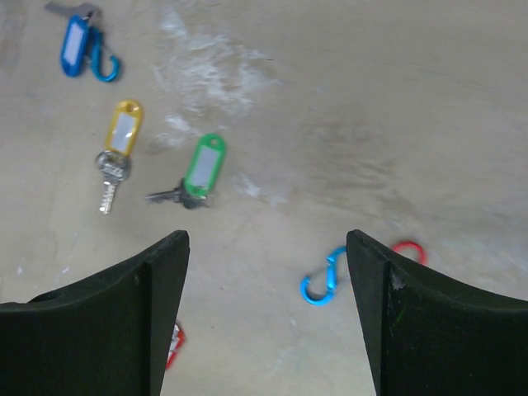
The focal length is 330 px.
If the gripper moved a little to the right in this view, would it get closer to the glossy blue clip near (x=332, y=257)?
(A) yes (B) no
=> A
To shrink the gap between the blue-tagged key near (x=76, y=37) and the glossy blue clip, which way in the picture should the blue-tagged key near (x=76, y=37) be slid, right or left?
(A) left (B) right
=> B
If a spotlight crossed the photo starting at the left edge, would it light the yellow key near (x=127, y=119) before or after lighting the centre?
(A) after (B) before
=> B
